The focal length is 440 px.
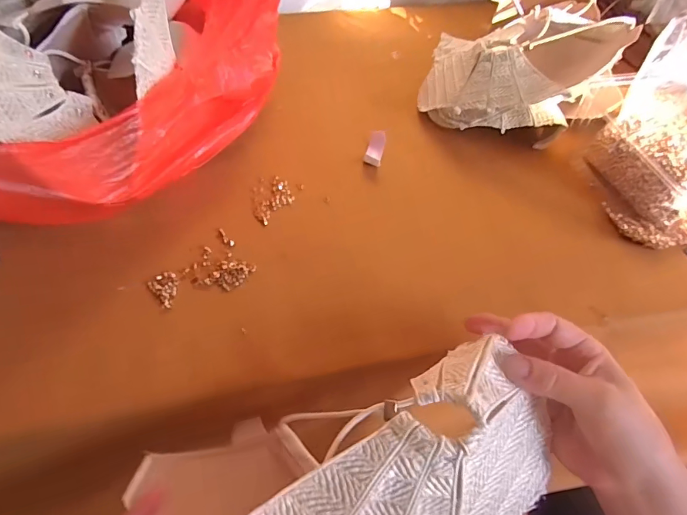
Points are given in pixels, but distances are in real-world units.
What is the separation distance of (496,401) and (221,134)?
0.36 meters

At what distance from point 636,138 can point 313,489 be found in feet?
1.48

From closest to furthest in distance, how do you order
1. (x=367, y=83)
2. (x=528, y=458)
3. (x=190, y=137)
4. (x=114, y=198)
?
(x=528, y=458), (x=114, y=198), (x=190, y=137), (x=367, y=83)

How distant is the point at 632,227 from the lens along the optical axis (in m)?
0.44

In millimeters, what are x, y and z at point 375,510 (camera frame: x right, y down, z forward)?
(18, 142, 248)

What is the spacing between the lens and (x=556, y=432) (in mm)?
293

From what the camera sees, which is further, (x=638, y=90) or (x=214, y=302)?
(x=638, y=90)

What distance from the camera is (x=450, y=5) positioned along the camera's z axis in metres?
0.74

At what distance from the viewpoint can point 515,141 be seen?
1.691 ft

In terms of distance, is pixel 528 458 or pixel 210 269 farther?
pixel 210 269

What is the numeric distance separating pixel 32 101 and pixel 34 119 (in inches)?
0.56

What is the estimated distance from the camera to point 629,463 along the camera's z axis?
268mm

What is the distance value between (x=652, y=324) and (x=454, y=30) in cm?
54.4

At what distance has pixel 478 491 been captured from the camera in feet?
0.87

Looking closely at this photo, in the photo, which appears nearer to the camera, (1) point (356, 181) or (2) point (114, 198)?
(2) point (114, 198)

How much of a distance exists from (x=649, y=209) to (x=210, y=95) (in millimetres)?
447

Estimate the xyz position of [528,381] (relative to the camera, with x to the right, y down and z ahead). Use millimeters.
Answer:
(115, 77, 273)

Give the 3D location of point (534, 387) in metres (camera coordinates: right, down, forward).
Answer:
(0.118, 0.080, 0.272)

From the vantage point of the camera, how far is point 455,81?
498mm

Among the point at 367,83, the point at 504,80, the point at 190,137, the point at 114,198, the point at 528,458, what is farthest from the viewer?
the point at 367,83

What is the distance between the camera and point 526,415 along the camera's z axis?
0.925ft

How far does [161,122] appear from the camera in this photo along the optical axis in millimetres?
375

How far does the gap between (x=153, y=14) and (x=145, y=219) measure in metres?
0.18
